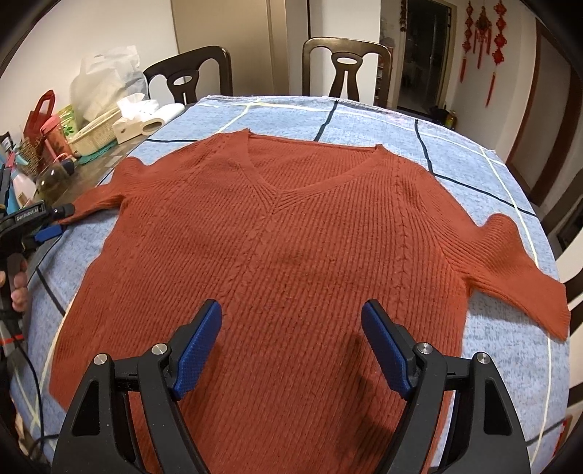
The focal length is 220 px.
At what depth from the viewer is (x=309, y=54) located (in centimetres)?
72.9

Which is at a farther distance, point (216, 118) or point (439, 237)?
point (216, 118)

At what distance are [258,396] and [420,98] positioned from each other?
164.43 inches

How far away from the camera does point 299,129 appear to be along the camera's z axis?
0.30 meters

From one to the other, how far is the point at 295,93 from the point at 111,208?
3.236 feet

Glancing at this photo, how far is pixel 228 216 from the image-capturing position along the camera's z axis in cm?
19.4

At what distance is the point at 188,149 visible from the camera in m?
0.28

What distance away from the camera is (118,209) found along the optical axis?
0.729ft

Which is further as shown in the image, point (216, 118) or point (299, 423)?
point (216, 118)

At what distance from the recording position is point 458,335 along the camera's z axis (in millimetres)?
114

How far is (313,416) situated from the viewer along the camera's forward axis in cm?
9.8

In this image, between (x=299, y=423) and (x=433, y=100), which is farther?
(x=433, y=100)

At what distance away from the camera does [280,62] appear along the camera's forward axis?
0.76 m

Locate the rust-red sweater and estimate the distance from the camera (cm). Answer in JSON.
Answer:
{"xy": [292, 237], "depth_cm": 17.5}

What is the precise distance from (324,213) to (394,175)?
0.10 m

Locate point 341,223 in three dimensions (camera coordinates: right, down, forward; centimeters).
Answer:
(4.3, -1.8, 18.3)

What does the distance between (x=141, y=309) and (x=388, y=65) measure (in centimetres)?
110.6

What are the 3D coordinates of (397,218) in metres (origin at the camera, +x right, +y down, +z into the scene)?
(0.095, -0.023, 0.181)
